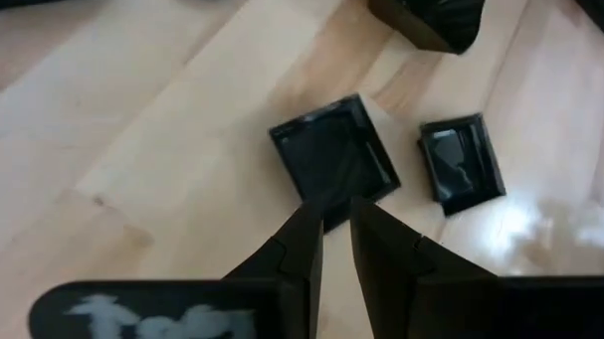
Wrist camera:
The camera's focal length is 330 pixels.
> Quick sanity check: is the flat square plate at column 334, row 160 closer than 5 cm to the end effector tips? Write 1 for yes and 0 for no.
0
